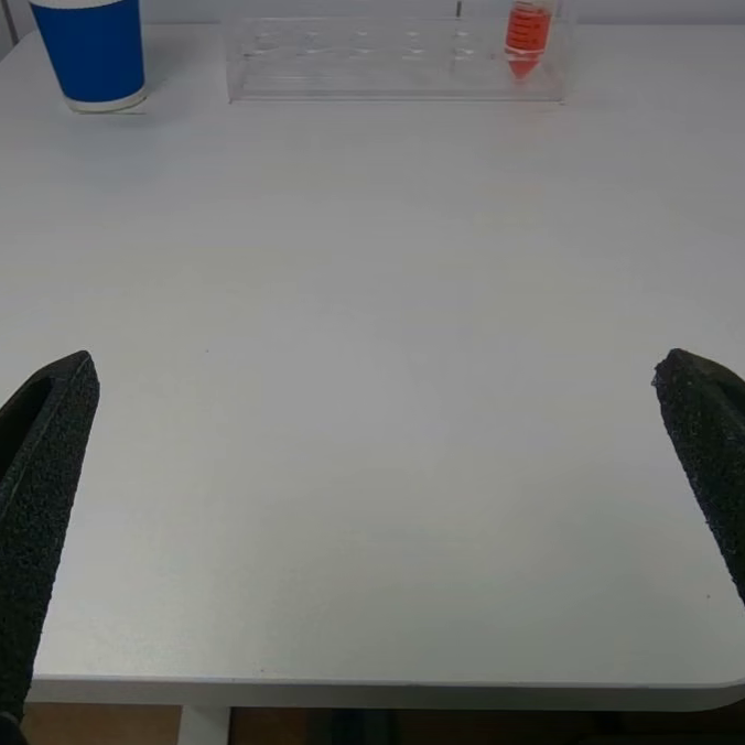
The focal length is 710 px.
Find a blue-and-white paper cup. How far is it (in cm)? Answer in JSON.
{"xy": [89, 67], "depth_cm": 48.2}
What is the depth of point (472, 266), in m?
0.365
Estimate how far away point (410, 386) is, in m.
0.301
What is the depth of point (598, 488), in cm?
26.0
